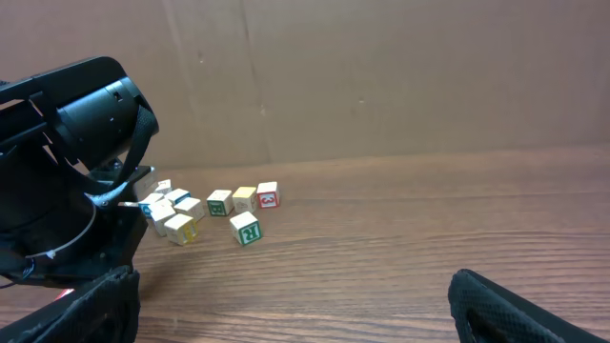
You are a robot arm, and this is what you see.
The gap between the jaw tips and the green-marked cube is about 32 centimetres.
